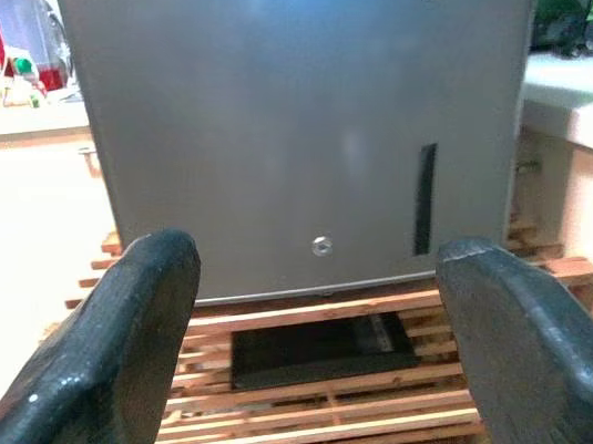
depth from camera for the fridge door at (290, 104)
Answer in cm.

About 39.2 centimeters

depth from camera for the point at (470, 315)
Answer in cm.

About 9.0 centimeters

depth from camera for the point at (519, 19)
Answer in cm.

About 38.4 centimeters

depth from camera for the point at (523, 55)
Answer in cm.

About 40.1 centimeters

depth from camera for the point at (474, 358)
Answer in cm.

About 8.9 centimeters

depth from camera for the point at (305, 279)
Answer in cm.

About 46.9 centimeters

